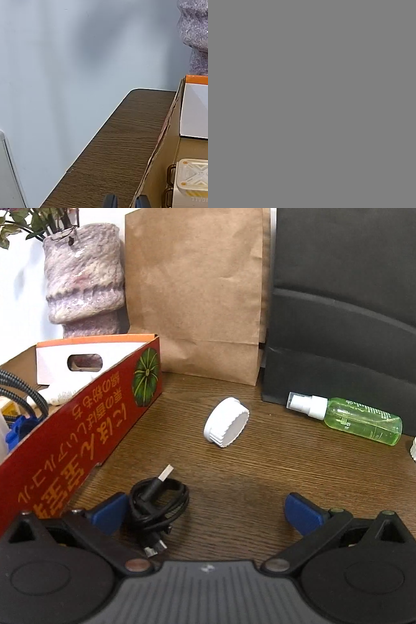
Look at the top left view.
How much distance separates the camera from the charger block near 202,194?
a) 21.0 centimetres
b) 30.8 centimetres
c) 45.4 centimetres

a

Roughly how far is the charger block near 202,194 from pixel 124,14 in the actual scene?
a) 99.2 centimetres
b) 20.4 centimetres
c) 58.5 centimetres
d) 34.5 centimetres

d

How far away from the viewer does pixel 195,101 sit?
a) 3.8 centimetres
b) 31.6 centimetres
c) 15.6 centimetres
d) 7.7 centimetres

b

